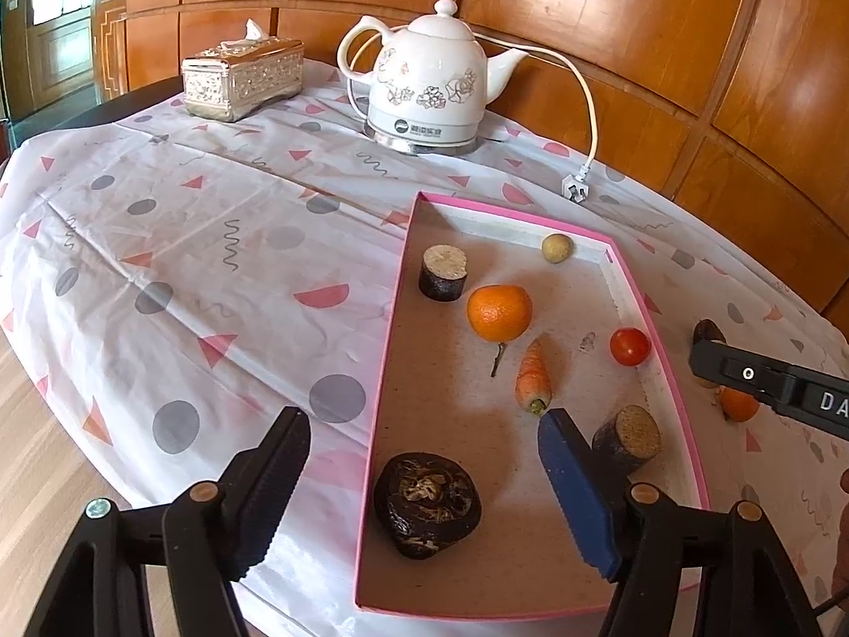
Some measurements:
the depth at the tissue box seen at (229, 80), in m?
0.417

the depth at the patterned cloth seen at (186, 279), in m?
0.246

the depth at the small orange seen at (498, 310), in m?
0.231

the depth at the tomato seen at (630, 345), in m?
0.248

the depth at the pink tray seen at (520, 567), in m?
0.155

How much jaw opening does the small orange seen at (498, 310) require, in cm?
4.1

